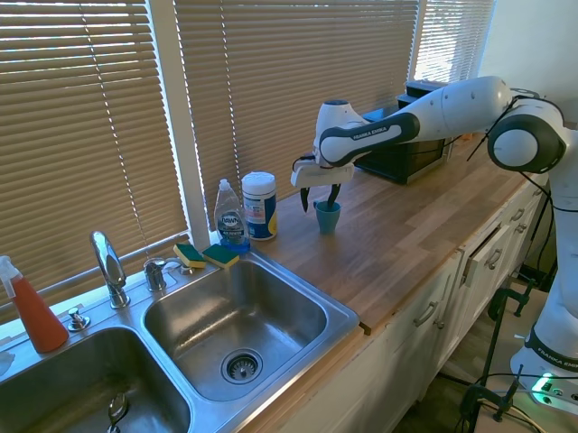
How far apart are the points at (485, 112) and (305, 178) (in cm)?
49.9
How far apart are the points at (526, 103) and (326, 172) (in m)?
0.524
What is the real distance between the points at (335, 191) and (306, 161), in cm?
16.0
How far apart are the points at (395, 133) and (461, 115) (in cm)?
13.5
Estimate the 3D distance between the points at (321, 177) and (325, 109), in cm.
20.5
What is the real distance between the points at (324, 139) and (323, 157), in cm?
4.6
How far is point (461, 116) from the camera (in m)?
0.736
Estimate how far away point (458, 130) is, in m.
0.762
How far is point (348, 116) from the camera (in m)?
0.960
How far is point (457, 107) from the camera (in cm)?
73.4
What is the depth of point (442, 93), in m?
0.766
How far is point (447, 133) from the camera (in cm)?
78.4
